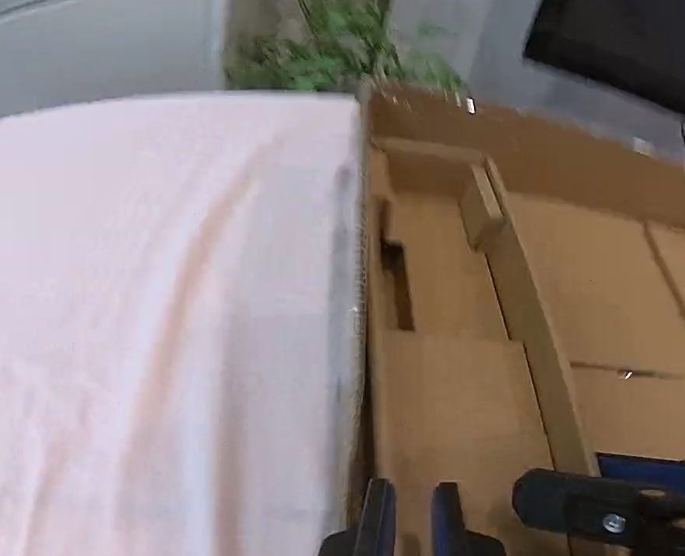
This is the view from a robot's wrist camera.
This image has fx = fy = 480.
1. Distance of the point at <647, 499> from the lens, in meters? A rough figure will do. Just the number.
0.09
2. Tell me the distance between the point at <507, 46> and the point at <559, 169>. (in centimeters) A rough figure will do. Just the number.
66
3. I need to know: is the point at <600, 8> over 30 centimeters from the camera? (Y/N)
Y
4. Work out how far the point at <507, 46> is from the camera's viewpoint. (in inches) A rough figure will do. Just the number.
34
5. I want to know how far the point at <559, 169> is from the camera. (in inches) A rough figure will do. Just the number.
14
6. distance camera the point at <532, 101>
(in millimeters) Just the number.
937
